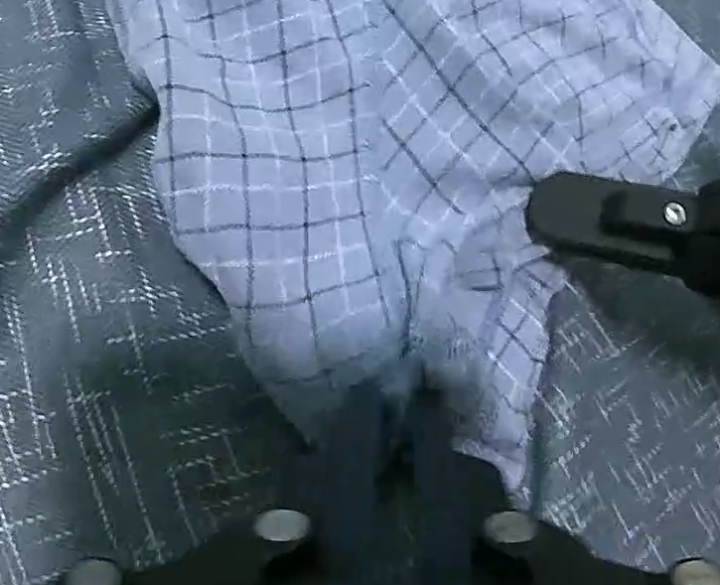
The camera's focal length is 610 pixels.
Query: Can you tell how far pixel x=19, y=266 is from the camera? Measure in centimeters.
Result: 11.8
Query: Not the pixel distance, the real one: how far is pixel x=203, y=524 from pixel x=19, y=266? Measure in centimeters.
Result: 6.6
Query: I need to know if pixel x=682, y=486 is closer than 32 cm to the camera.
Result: yes
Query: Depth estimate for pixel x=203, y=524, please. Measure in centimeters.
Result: 11.5
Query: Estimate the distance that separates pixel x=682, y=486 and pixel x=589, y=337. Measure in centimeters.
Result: 5.4
